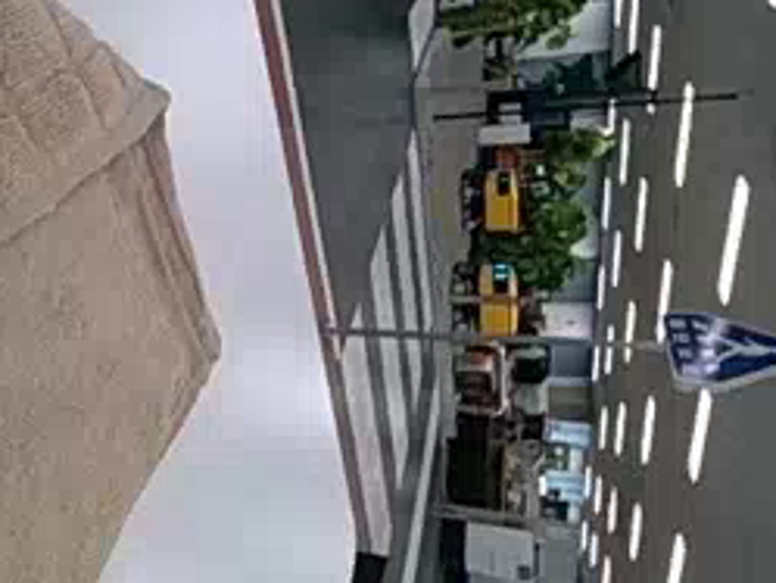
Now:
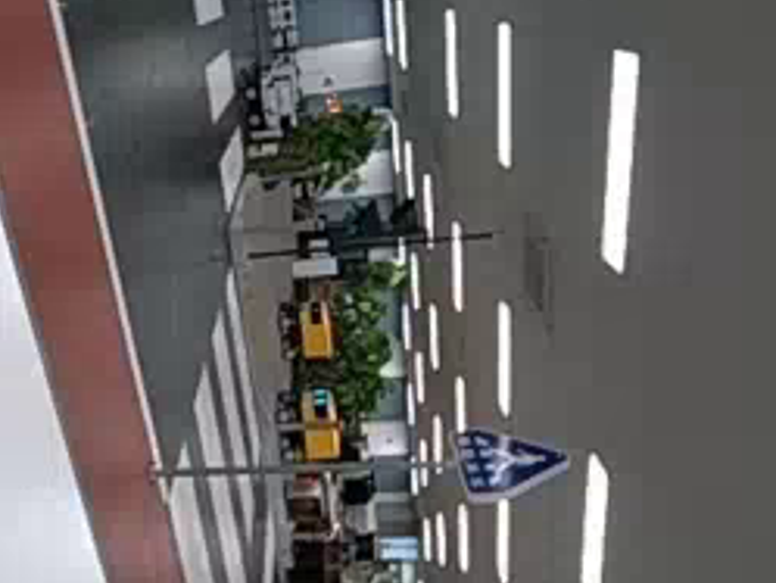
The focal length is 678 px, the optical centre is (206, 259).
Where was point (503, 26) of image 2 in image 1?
out of view
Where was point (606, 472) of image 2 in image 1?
out of view
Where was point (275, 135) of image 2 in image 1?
out of view
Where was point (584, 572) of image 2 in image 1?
out of view
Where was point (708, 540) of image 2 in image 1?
out of view
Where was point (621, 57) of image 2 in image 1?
out of view
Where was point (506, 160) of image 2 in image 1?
out of view
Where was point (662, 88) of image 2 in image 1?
out of view
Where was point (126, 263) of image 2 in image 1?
[308, 117]
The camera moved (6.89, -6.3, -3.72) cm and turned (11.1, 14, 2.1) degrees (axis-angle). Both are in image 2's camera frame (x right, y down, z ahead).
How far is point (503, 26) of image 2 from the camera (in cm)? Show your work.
In image 1: out of view, so can't triangulate
Depth ≈ 589.9 cm
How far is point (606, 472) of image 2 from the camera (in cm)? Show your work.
In image 1: out of view, so can't triangulate
Depth ≈ 446.3 cm
